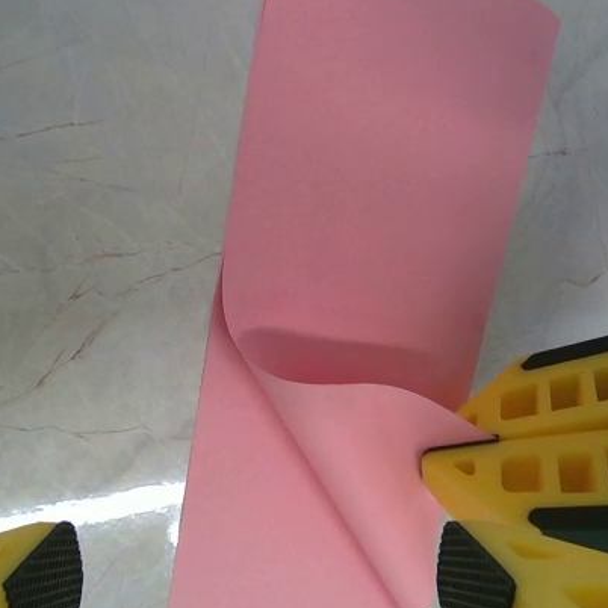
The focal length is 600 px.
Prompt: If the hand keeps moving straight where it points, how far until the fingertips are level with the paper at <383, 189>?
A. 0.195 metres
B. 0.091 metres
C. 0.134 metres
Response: B.

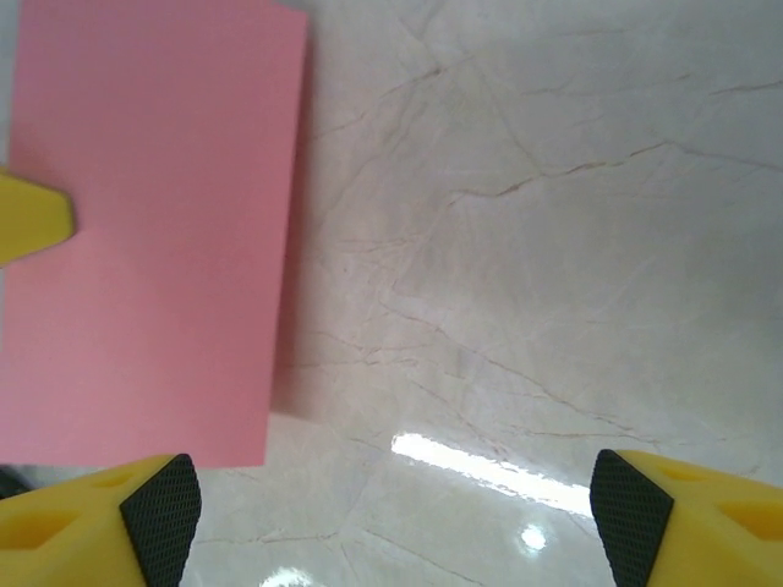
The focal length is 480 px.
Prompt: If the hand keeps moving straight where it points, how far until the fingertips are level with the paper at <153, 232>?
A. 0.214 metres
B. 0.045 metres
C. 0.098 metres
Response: C.

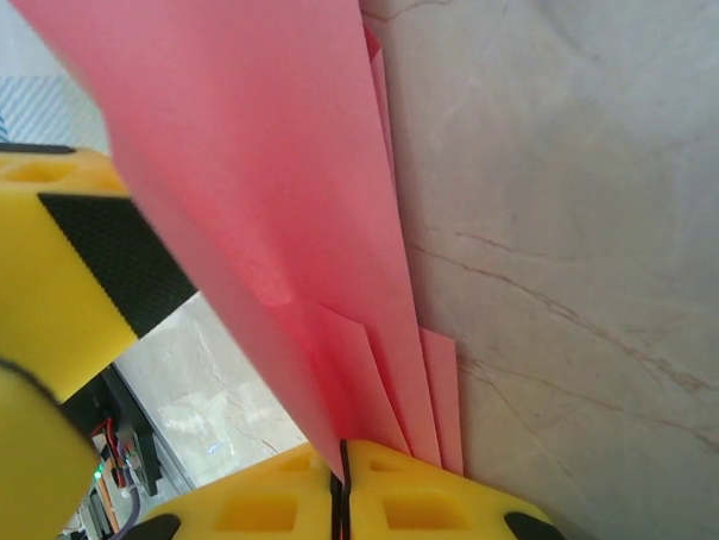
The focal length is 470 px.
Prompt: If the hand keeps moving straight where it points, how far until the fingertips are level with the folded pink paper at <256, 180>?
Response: 0.009 metres.

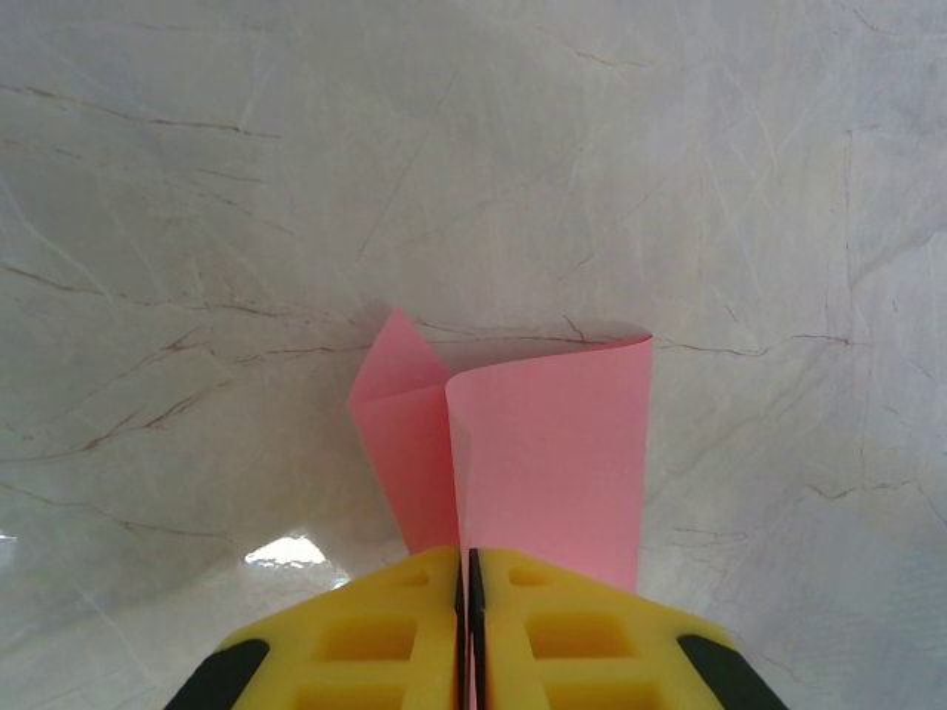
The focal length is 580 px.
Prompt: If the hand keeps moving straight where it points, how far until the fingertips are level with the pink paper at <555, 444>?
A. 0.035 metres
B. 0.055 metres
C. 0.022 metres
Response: A.

